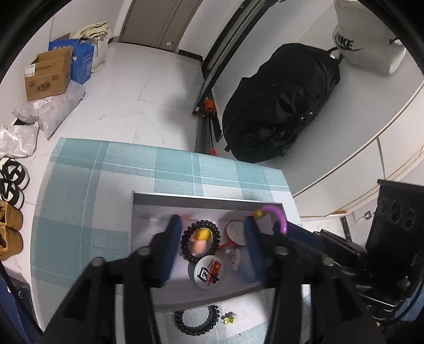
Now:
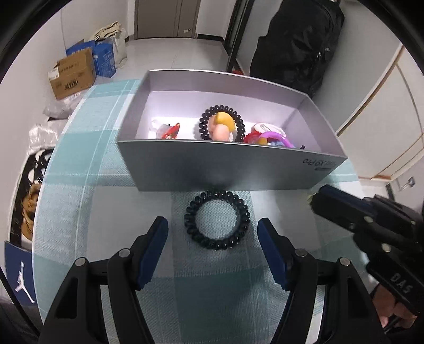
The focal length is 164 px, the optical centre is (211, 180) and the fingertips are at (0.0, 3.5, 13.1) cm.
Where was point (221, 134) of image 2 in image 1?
[199, 247]
